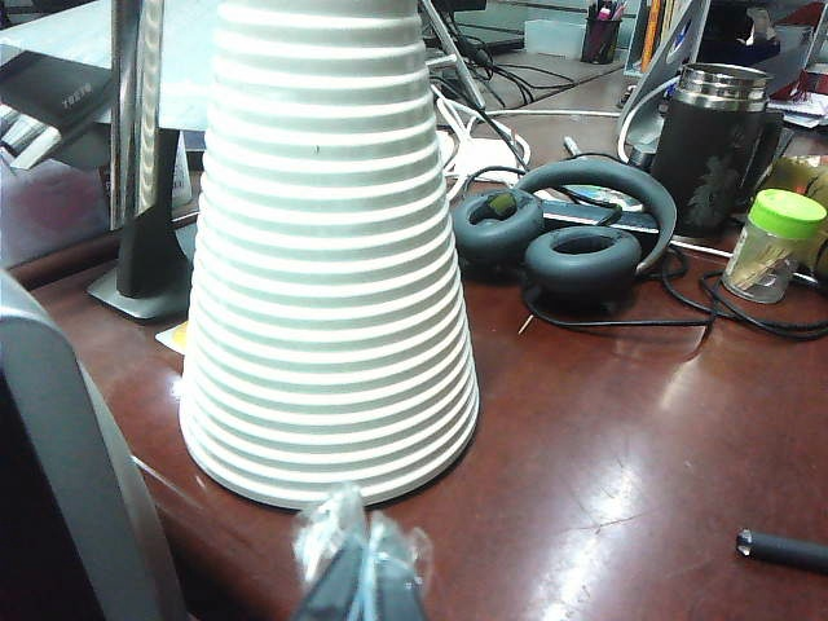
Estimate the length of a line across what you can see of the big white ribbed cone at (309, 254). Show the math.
Real size ≈ 12.0 cm
Endpoints: (196, 254), (456, 254)
Apparent size = 456 - 196 = 260 px
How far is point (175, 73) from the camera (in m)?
0.348
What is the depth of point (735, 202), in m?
0.566
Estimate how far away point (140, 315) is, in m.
0.409
